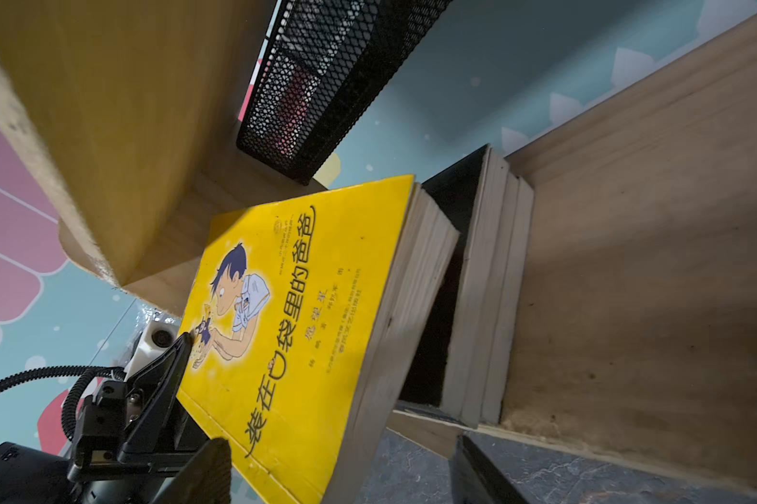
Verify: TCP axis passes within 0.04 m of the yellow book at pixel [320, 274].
Yes.
